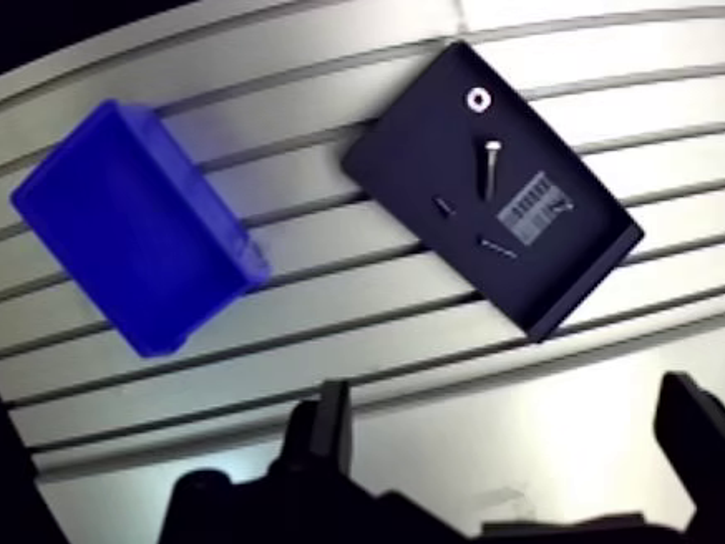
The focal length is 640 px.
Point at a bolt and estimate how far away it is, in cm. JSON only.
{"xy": [491, 163], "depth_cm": 45.2}
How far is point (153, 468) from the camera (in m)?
0.53
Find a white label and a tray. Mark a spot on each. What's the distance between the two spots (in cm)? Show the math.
White label: at (531, 208), depth ≈ 47.9 cm
Tray: at (566, 274), depth ≈ 50.1 cm
Offset in the image plane ≈ 6.0 cm
Depth offset = 50.1 − 47.9 = 2.2 cm
Distance = √(offset in the image plane² + depth offset²) = √(6.0² + 2.2²) = 6.4 cm
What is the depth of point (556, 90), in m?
0.46
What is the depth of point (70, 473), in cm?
53.1
